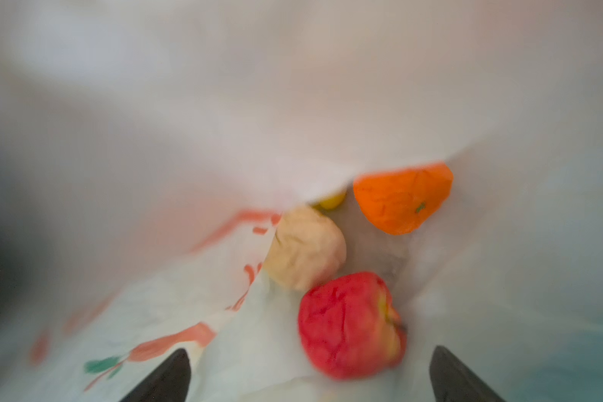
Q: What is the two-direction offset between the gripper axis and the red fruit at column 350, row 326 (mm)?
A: 29 right; 54 down
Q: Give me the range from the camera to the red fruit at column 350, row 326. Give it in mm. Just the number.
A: 173
